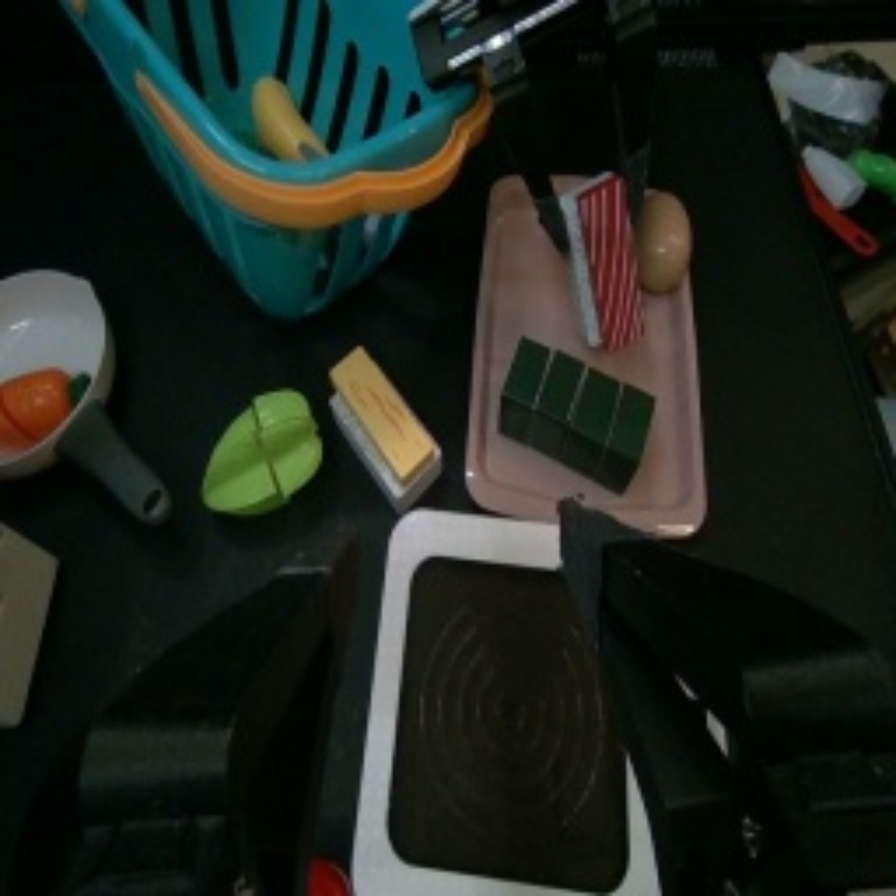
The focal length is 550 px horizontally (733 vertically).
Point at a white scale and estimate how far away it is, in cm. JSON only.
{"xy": [519, 705], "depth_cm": 26.4}
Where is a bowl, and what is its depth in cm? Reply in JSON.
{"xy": [50, 355], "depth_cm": 36.8}
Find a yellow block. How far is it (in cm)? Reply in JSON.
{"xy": [386, 425], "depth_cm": 31.8}
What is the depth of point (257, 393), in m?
0.362
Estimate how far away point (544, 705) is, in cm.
26.4
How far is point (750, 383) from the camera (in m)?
0.362
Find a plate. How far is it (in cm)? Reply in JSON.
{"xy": [530, 299], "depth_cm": 38.6}
